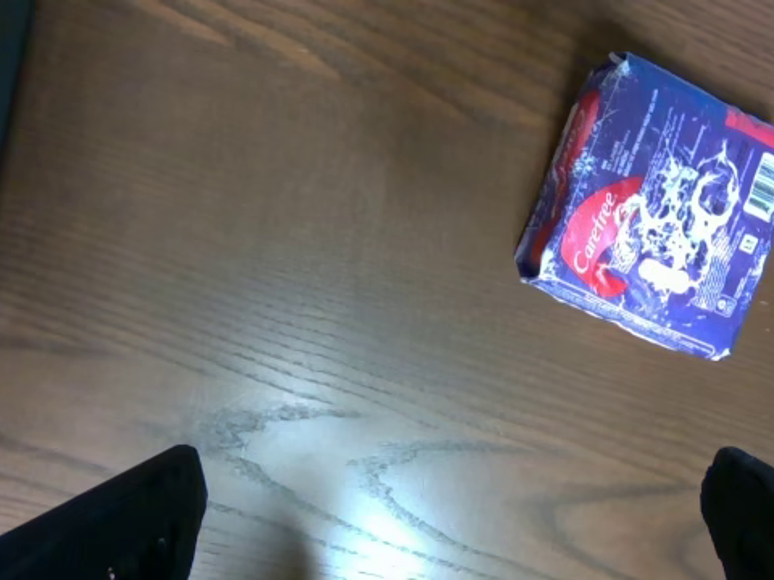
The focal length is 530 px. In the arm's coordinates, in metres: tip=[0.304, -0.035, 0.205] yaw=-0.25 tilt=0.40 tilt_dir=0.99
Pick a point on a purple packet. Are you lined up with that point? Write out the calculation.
Purple packet: at (647, 239)
Spot straight below the gripper: (399, 319)
Offset right in the image ≈ 0.118 m
Offset up in the image ≈ 0.048 m
Image right, in the arm's axes = (cos(yaw), sin(yaw)) = (cos(-0.25), sin(-0.25)) = (0.969, -0.247)
Image up, in the arm's axes = (-sin(yaw), cos(yaw)) = (0.247, 0.969)
Move = offset right × image right + offset up × image up = 0.118 × (0.969, -0.247) + 0.048 × (0.247, 0.969) = (0.126, 0.017) m
Goal = tip + move = (0.304, -0.035) + (0.126, 0.017) = (0.430, -0.018) m
Length of the move = √(0.126² + 0.017²) = 0.127 m
Lined up (within 0.02 m)? 0.127 ≥ 0.02, so no
